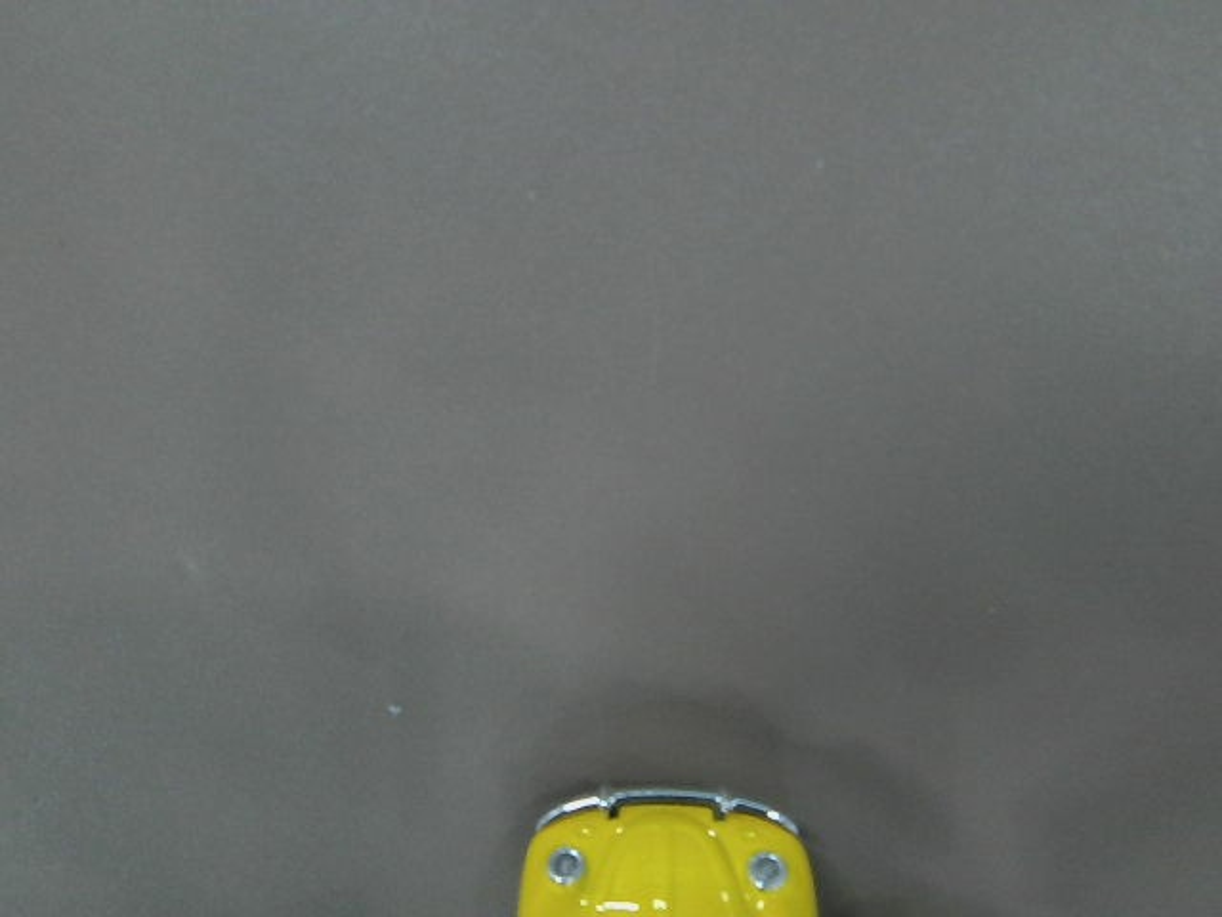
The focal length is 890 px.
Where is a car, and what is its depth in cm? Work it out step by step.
Location: (652, 849)
Opposite edges: (527, 852), (806, 852)
Span in pixels = 806 - 527 = 279 px
True span: about 4.5 cm
Depth = focal length * true span / span in pixels = 890 * 4.5 / 279 = 14.4 cm
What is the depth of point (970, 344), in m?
0.148
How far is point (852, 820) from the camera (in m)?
0.157
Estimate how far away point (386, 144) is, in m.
0.149
